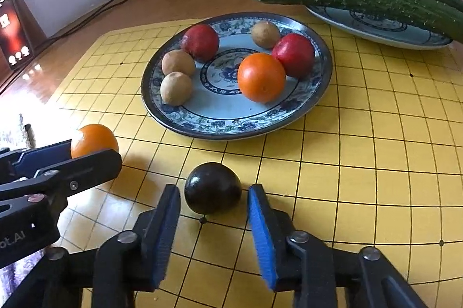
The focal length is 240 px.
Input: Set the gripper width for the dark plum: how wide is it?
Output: 3 cm
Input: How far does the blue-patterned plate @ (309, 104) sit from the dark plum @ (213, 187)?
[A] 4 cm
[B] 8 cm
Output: [B] 8 cm
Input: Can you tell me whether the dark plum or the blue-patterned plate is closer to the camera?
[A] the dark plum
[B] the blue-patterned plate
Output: [A] the dark plum
